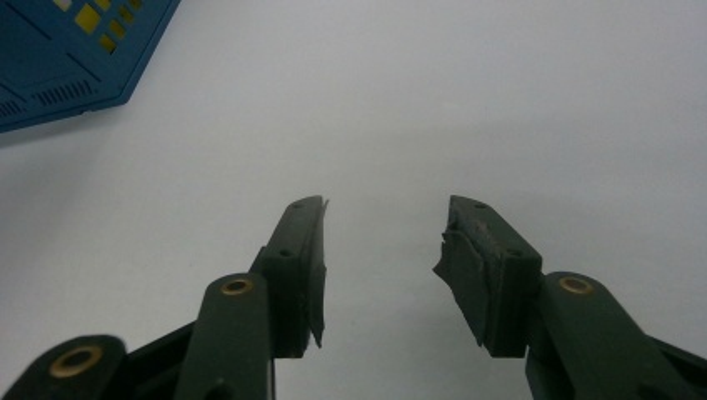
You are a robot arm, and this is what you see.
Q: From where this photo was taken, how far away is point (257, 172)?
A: From the viewpoint of this photo, point (257, 172) is 19.4 cm away.
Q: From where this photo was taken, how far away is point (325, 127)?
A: The range from the camera to point (325, 127) is 19.4 cm.
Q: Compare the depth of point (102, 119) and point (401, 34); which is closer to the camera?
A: Of point (102, 119) and point (401, 34), the shallower in depth is point (401, 34).
